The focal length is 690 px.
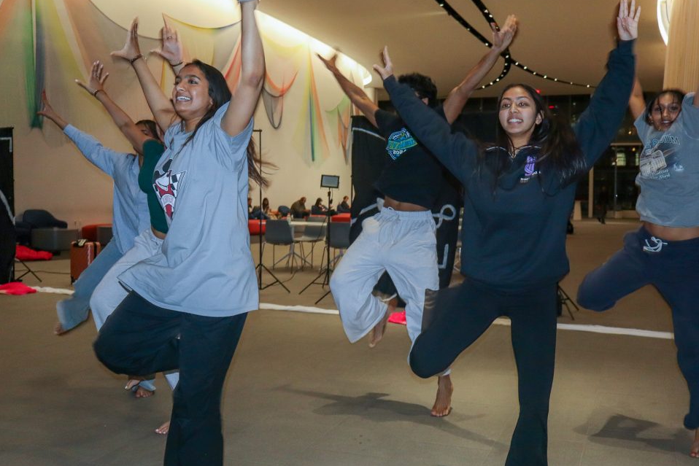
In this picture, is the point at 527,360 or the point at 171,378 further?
the point at 171,378

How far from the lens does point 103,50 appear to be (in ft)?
41.9

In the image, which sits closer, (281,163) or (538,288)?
(538,288)

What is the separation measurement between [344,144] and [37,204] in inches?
484

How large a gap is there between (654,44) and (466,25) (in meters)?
6.54

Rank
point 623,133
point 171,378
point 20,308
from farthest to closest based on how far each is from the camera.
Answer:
point 623,133
point 20,308
point 171,378

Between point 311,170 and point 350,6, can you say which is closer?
point 350,6

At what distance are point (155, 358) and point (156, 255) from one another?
37 centimetres

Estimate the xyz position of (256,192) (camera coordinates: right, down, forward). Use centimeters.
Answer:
(-238, -103, 1790)

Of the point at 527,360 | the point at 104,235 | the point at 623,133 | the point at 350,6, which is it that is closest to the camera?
the point at 527,360

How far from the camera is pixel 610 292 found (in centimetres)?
336

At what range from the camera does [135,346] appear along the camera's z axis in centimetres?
242

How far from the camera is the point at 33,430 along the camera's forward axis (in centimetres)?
334

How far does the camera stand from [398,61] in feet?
70.6

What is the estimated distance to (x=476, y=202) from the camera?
2413 mm

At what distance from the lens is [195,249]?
2263 millimetres

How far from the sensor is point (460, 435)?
3310 mm

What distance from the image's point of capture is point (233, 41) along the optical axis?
1617 centimetres

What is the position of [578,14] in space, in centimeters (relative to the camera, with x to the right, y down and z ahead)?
(542, -517, 1622)

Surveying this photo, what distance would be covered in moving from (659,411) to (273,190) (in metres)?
15.6

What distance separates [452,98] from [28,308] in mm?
5256

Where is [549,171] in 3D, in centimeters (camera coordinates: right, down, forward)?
(68, -21, 232)

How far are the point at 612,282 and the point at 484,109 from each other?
26.6m
